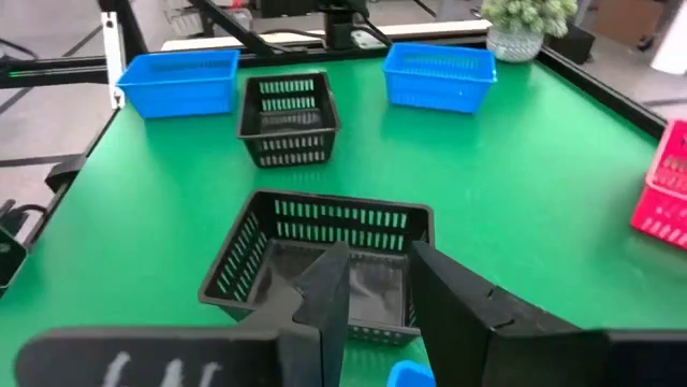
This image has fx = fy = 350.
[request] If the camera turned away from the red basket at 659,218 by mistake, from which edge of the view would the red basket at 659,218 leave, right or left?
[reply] right
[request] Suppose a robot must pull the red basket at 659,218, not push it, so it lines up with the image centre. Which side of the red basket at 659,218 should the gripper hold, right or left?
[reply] left
